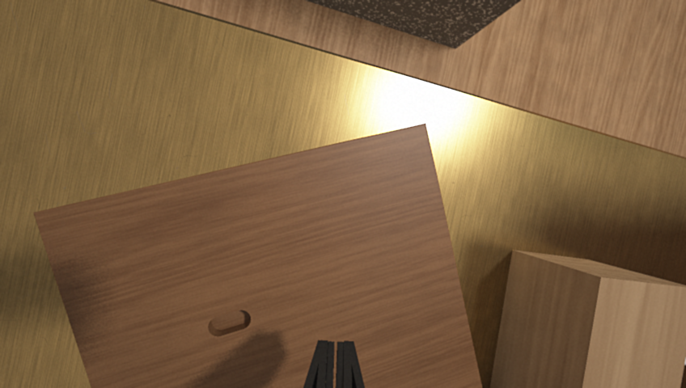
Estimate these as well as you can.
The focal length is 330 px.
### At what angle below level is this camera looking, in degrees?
79 deg

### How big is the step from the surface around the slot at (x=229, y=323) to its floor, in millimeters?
7 mm

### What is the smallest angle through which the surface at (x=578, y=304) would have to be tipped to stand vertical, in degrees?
0 deg

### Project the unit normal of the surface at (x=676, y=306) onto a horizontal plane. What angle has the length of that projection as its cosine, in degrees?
90 deg

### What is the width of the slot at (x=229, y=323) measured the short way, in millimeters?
10 mm

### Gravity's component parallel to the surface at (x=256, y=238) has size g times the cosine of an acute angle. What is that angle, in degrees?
90 deg

